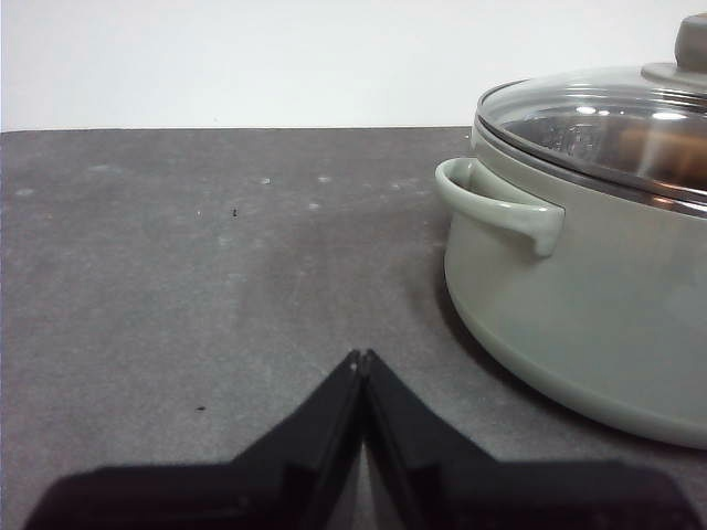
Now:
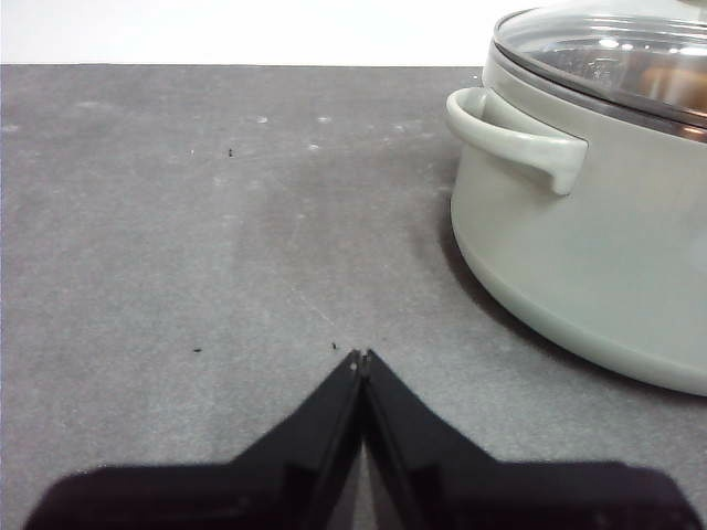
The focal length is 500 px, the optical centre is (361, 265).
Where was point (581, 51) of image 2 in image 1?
[561, 118]
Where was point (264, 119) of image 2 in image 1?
[267, 180]
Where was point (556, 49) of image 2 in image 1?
[536, 117]
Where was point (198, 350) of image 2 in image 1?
[202, 408]
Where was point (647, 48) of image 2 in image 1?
[623, 113]
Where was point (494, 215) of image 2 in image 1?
[484, 274]
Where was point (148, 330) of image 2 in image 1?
[154, 389]
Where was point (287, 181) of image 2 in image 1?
[289, 239]
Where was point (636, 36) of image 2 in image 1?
[613, 103]
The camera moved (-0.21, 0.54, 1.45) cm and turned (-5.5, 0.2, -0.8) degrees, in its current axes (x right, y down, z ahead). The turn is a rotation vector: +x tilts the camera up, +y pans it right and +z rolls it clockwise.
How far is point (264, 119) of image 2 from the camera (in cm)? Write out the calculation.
Same point in image 1: (267, 180)
Lens distortion: small
Without the rotation = (267, 180) rotated by (5.5, -0.2, 0.8) degrees = (265, 128)
Parallax in y = 128 - 119 = 9 px, too small to triangulate
Depth ≈ 52.4 cm
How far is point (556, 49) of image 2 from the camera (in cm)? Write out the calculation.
Same point in image 1: (536, 117)
Lens distortion: small
Without the rotation = (536, 117) rotated by (5.5, -0.2, 0.8) degrees = (542, 66)
Parallax in y = 66 - 49 = 17 px
Pixels from centre = 66 - 265 = -199 px
Depth = (focal length · move down - pixels from centre · move ahead) / parallax = (500 · 0.54 - (-199) · 1.45) / 17 = (270 - (-288.55)) / 17 = 558.55 / 17 = 32.9 cm
